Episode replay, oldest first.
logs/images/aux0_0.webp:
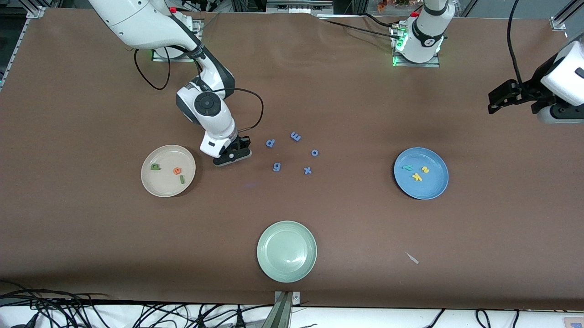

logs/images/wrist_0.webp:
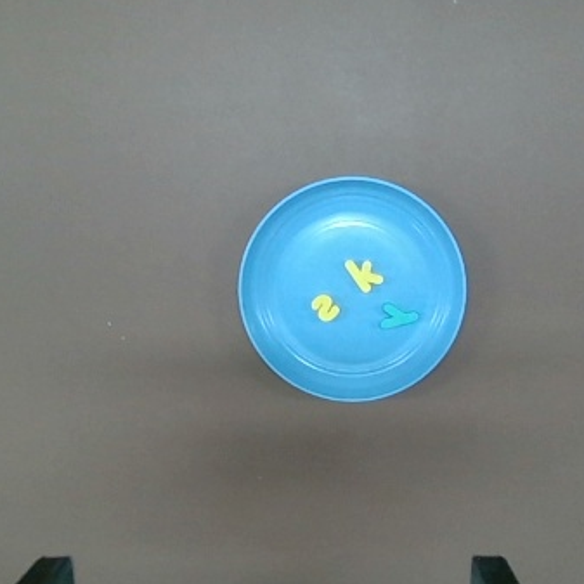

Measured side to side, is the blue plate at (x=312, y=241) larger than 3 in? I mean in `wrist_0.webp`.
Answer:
yes
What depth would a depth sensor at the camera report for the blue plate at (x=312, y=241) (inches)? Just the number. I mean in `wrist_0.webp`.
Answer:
23.4
